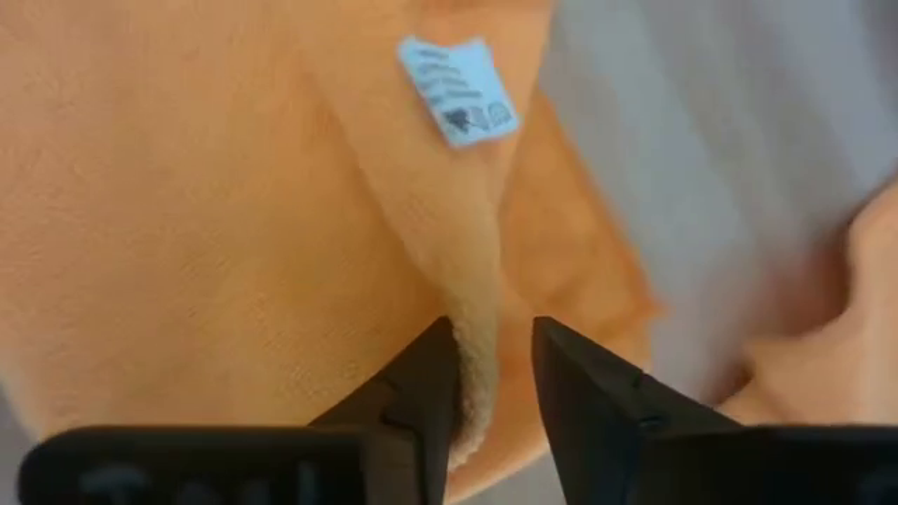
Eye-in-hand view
**Which side of the image, left or right, is farther from the orange towel @ (254, 223)? Return JSON.**
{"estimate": "right"}

**If this image were split down the middle into two tiles, which tile would hold the part of the orange towel @ (254, 223), right or left? Return JSON.**
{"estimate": "left"}

